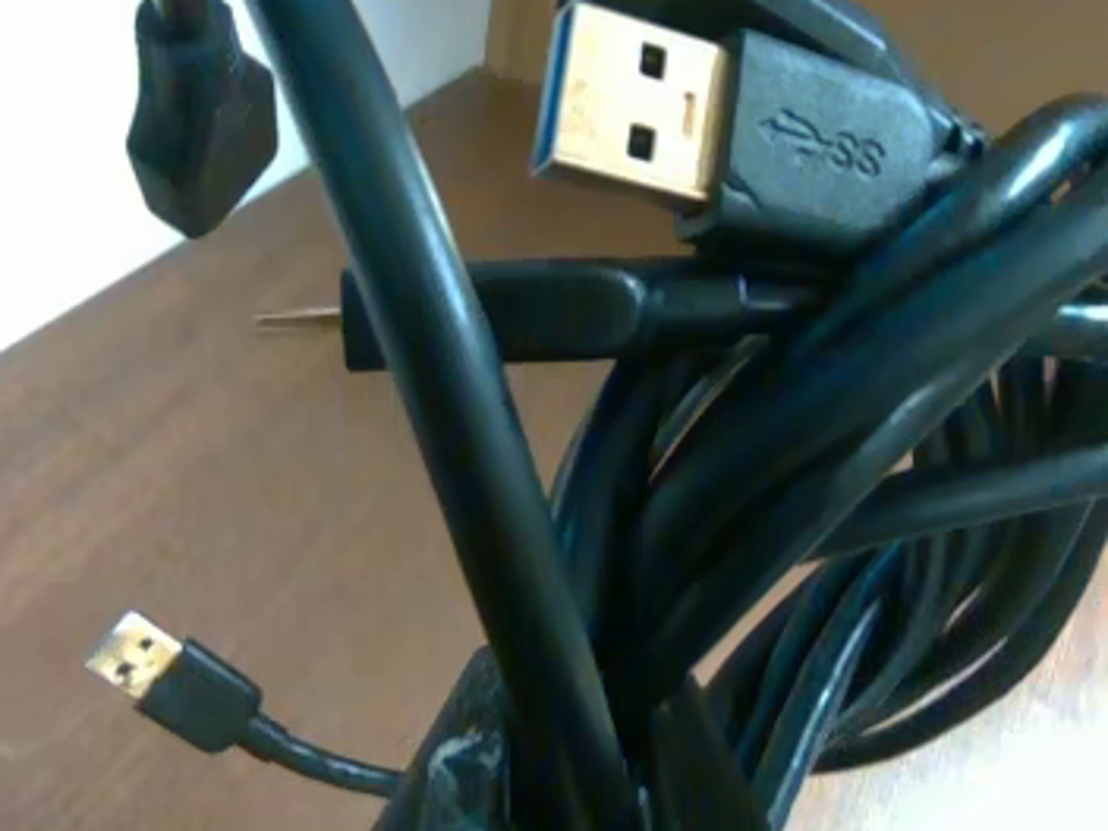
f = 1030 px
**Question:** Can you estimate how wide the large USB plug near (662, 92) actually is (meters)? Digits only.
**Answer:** 0.021

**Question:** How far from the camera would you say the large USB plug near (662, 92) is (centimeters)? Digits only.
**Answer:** 9.3

